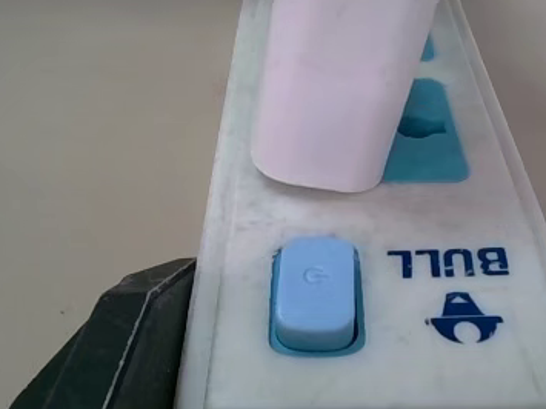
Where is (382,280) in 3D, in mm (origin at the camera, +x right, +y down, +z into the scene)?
(16, 11, 86)

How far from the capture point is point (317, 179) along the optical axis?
0.316 feet

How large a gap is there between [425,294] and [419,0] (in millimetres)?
40

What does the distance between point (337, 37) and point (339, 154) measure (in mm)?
18

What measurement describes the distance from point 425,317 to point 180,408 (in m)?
0.034

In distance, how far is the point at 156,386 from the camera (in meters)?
0.072

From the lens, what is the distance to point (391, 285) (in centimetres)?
8.6

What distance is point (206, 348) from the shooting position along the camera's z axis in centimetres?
7.9

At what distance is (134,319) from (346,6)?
48mm

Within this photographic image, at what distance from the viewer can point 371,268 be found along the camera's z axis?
0.088 metres

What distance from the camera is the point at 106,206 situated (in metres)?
0.140

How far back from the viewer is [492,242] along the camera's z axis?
9.1 centimetres

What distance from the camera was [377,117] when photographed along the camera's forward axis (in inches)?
3.50

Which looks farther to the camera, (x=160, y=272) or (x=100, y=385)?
(x=160, y=272)

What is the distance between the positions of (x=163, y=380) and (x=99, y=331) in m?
0.010

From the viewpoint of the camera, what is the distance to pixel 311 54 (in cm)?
8.4

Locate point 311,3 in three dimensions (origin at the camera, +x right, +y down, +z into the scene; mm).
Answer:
(5, -27, 81)

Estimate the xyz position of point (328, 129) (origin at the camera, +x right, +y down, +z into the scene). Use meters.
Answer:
(0.008, -0.011, 0.091)
